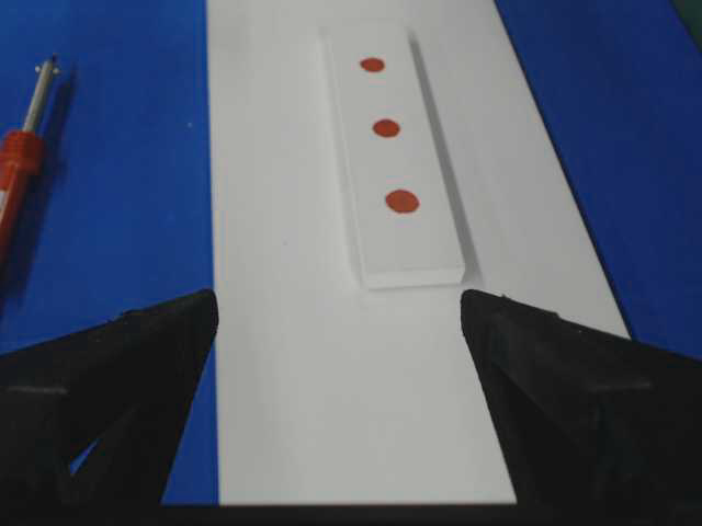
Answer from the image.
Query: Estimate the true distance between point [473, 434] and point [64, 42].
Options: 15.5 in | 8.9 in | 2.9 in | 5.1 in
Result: 15.5 in
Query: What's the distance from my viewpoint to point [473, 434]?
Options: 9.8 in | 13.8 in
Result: 13.8 in
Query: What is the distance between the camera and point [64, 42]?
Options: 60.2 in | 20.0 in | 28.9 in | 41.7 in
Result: 20.0 in
